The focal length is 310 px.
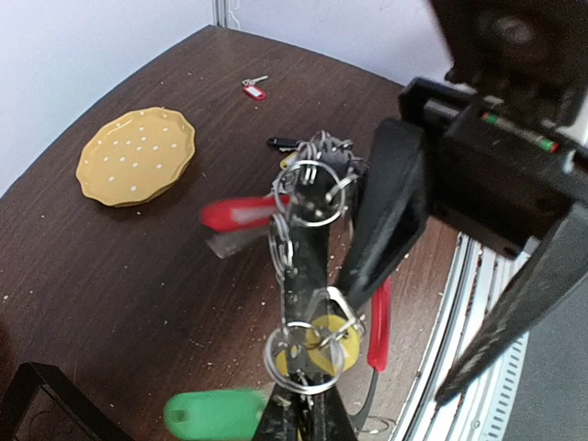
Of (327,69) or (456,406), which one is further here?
(327,69)

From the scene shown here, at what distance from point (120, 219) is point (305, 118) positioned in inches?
13.20

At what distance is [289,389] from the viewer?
0.079 meters

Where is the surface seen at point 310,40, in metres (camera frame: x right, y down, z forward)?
(0.020, -0.460, 0.658)

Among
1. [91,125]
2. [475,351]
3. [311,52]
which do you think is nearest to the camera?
[475,351]

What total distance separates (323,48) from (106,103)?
1.665 feet

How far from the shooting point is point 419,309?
361mm

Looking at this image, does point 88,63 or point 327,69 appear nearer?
point 88,63

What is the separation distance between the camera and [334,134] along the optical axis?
1.609 feet

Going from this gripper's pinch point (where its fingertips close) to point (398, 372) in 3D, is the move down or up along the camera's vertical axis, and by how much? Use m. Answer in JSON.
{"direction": "down", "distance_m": 0.112}

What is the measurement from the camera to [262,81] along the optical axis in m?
0.547

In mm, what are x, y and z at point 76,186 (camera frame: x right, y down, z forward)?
(-356, -69, 394)

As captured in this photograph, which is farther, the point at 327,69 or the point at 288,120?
the point at 327,69

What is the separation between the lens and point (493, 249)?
5.15 inches

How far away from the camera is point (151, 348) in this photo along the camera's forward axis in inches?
11.97

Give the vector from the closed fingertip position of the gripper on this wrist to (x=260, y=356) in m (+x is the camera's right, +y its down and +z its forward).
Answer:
(-0.047, 0.086, 0.222)

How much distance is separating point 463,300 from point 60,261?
55.5cm

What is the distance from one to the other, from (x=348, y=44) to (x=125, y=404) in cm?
77.9

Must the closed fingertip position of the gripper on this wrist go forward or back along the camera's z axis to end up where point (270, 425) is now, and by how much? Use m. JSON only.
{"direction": "back", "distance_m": 0.029}

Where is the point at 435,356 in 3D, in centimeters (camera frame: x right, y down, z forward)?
(16.1, 15.5, 33.3)

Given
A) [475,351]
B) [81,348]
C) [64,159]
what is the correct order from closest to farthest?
[475,351], [81,348], [64,159]

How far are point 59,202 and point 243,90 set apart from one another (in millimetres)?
376

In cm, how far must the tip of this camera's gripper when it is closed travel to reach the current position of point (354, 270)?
4.5

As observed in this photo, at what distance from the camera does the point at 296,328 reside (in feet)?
0.283

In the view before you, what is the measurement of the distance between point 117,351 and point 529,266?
0.381 meters

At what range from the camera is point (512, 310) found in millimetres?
76

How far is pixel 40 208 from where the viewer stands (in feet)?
1.208
